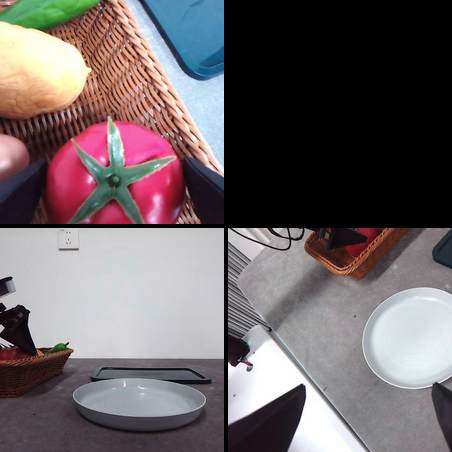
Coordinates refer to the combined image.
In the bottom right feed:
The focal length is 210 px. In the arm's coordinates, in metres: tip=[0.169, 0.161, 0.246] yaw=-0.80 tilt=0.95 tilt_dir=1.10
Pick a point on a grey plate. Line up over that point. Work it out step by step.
Grey plate: at (418, 337)
Going straight down, the gripper lands at: (432, 431)
Offset right in the image ~ -0.001 m
Offset up in the image ~ 0.148 m
Image right, in the arm's axes = (cos(yaw), sin(yaw)) = (cos(-0.80), sin(-0.80)) = (0.697, -0.717)
Image up, in the arm's axes = (-sin(yaw), cos(yaw)) = (0.717, 0.697)
Move = offset right * image right + offset up * image up = -0.001 * (0.697, -0.717) + 0.148 * (0.717, 0.697) = (0.105, 0.104) m
New position = tip + move = (0.169, 0.161) + (0.105, 0.104) = (0.274, 0.265) m
Distance to move = sqrt(0.105**2 + 0.104**2) = 0.148 m
Lined up before the move (within 0.02 m)? 0.148 >= 0.02, so no
